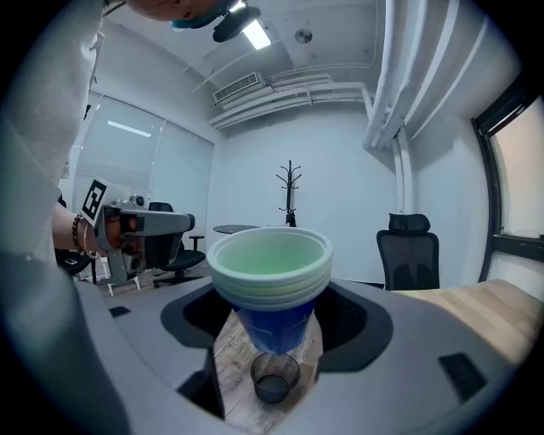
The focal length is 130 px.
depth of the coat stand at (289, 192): 1.74 m
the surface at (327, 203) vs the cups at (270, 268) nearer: the cups at (270, 268)
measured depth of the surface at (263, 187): 2.14 m
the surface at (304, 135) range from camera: 1.87 m
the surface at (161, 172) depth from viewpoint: 1.60 m
